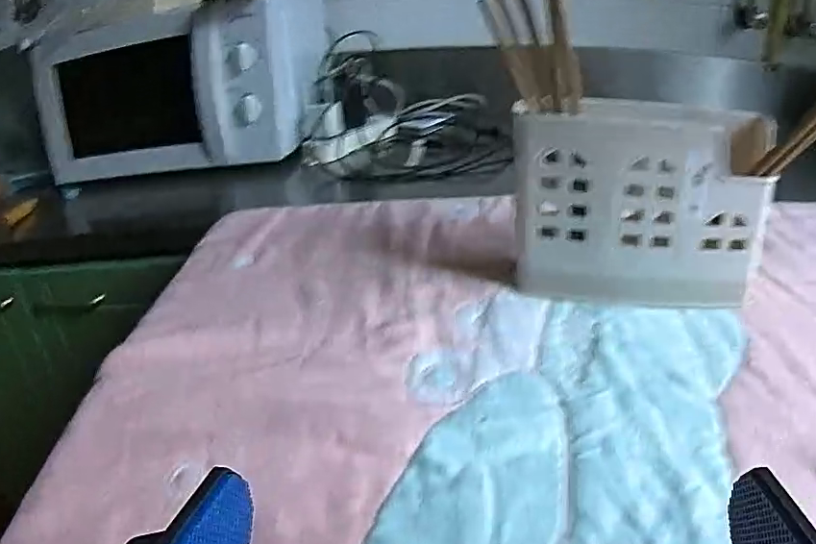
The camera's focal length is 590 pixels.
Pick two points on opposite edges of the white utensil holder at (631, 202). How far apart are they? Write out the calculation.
Actual size ≈ 15.6 cm
Edge pixels: (645, 102), (645, 303)
Apparent size = 303 - 102 = 201 px
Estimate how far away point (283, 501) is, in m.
0.284
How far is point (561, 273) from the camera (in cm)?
45.0
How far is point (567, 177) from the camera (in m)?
0.411
